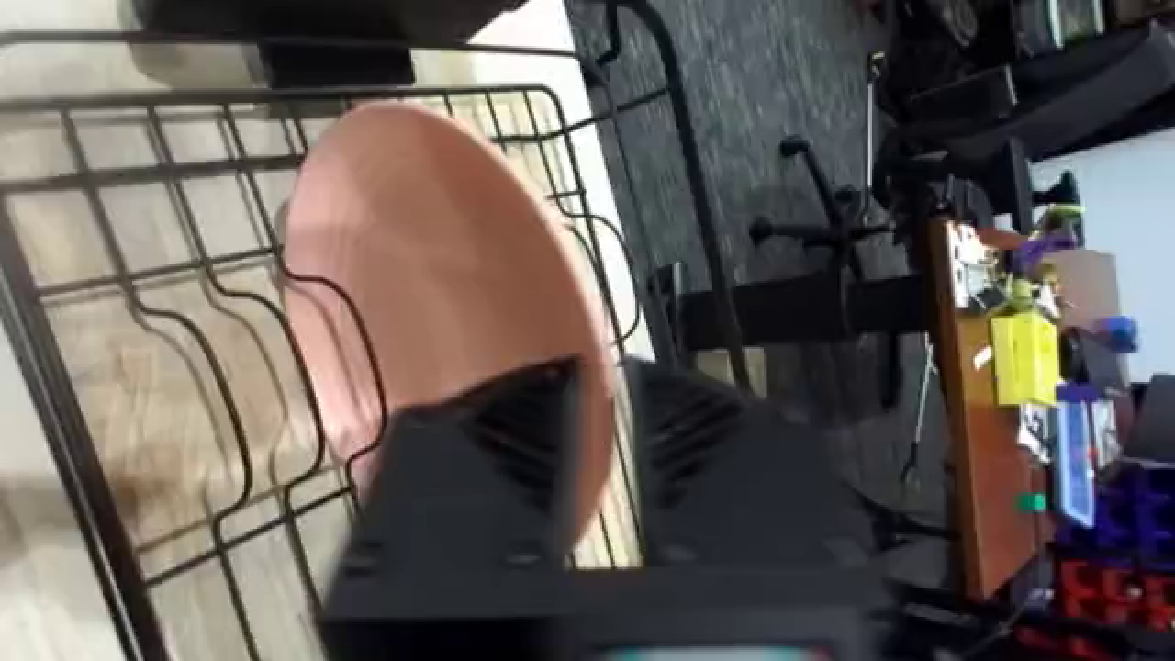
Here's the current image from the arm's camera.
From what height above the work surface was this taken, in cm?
31.0
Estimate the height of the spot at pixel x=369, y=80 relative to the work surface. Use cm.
3.2
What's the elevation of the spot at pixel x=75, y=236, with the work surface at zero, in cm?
0.0
